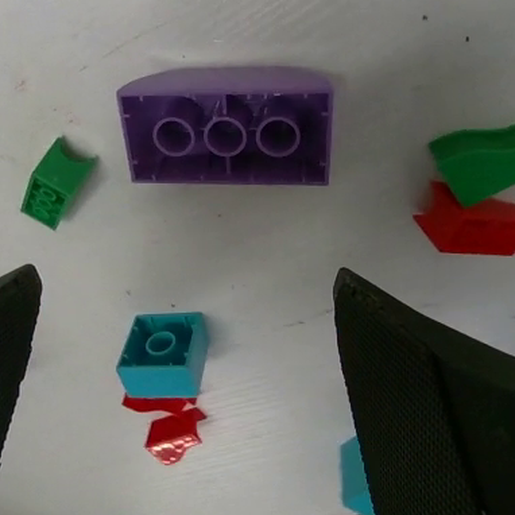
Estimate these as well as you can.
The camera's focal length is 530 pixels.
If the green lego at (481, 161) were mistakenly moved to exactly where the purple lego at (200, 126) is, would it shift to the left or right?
left
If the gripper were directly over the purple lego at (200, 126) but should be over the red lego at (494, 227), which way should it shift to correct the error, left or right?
right
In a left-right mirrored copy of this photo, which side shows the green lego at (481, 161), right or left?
left
